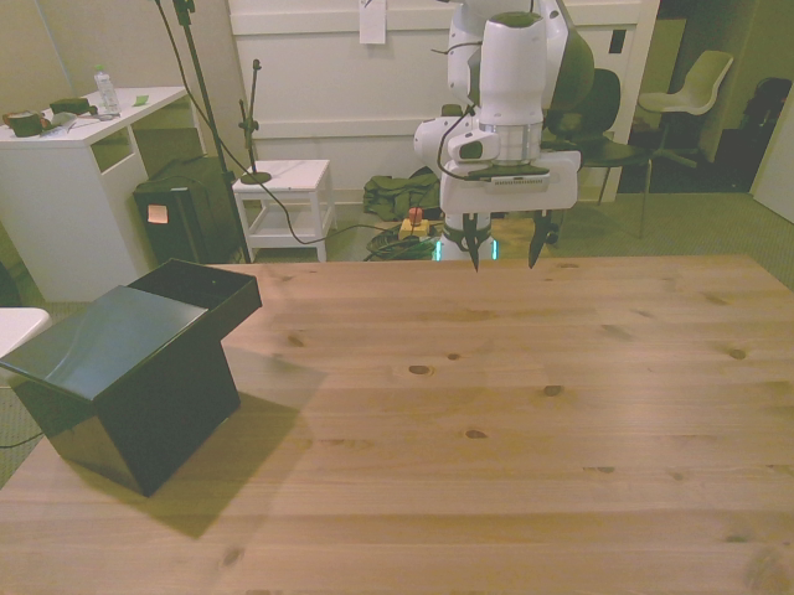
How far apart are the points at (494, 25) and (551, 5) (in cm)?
20.8
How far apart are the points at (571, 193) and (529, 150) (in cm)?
10.0
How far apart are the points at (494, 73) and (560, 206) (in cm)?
21.0
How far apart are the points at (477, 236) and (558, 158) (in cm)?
15.7
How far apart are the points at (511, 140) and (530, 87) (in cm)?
6.7
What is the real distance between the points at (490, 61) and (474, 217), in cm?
21.0
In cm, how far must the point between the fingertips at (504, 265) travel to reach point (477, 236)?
7.3
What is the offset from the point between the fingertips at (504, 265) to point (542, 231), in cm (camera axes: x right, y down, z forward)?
4.9, -5.0, -3.9
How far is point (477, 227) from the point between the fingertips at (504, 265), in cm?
8.4
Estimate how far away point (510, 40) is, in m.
0.59
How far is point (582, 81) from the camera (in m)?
0.68
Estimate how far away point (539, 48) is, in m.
0.60
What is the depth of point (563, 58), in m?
0.67
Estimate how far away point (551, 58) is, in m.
0.68
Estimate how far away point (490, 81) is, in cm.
62.3
